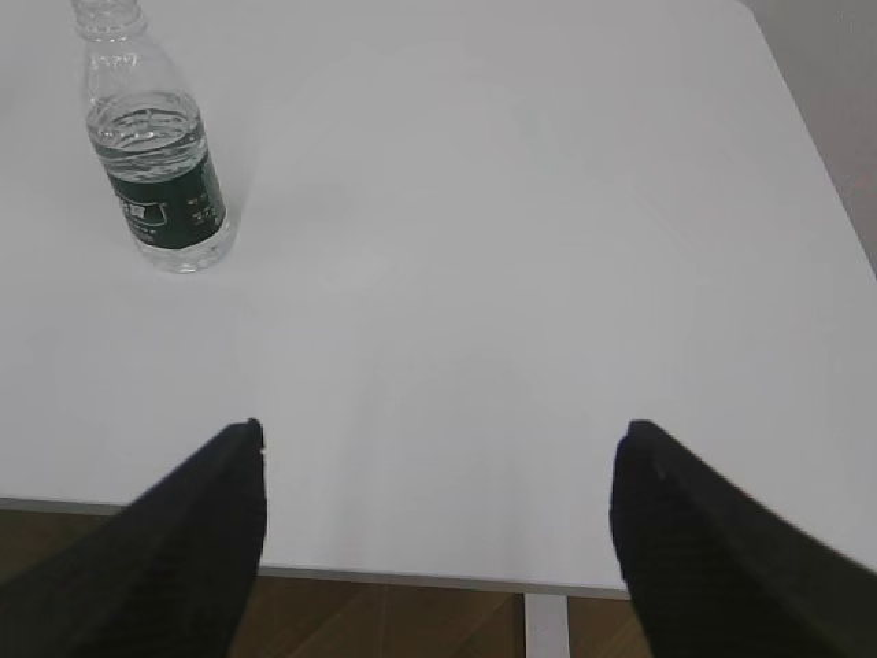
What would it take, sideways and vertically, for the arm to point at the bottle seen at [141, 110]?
0.148 m left / 0.019 m up
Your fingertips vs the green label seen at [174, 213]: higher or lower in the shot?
lower
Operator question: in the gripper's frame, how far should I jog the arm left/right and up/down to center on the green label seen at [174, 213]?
0.147 m left / 0.042 m down
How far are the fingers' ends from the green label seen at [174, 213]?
0.323 m
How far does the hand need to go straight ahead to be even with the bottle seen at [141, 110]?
0.269 m
